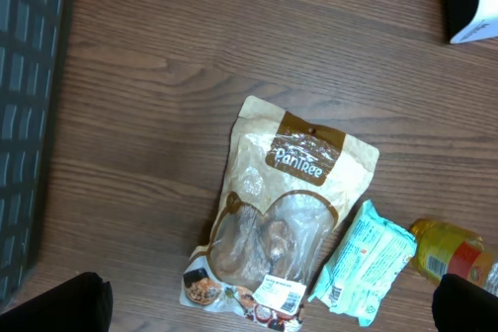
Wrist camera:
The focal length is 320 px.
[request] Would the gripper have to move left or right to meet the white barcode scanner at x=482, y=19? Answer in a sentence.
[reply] From the hand's current position, the white barcode scanner at x=482, y=19 is to the right.
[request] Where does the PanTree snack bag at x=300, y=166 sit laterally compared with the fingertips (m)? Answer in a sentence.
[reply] The side-to-side move that centers the gripper on the PanTree snack bag at x=300, y=166 is 0.040 meters right.
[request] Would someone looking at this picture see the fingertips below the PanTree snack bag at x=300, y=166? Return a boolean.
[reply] True.
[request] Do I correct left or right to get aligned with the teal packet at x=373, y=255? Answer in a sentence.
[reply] To bring the tool in line with the teal packet at x=373, y=255, nudge it right.
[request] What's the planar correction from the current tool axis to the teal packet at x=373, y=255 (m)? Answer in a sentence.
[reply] To line the gripper up with the teal packet at x=373, y=255 in its own frame, it should move 0.117 meters right and 0.148 meters down.
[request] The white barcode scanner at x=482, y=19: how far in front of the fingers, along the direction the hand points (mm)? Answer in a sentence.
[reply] Ignoring sideways offset, the white barcode scanner at x=482, y=19 is ahead of the fingertips along the gripper's pointing direction by 259 millimeters.
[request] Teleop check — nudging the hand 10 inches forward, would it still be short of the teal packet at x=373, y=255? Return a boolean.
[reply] False
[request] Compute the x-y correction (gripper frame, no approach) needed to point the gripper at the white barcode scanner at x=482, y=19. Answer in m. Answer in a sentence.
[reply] The in-plane displacement from the gripper axis to the white barcode scanner at x=482, y=19 amounts to 0.205 meters right and 0.076 meters up.
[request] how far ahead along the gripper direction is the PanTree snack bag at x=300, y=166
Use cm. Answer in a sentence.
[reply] Looking down the gripper's axis, the fingertips are behind the PanTree snack bag at x=300, y=166 by 23.3 centimeters.
